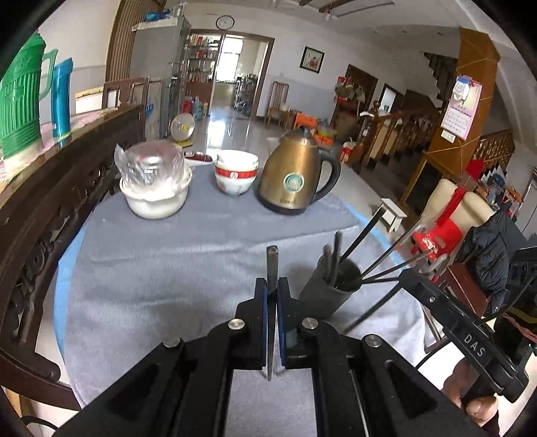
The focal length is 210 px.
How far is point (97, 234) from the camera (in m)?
0.353
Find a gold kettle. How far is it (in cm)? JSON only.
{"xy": [291, 172], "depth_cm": 49.3}
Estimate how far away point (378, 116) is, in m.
2.441
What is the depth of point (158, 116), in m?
1.983
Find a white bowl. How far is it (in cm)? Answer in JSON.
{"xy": [155, 208], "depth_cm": 40.6}
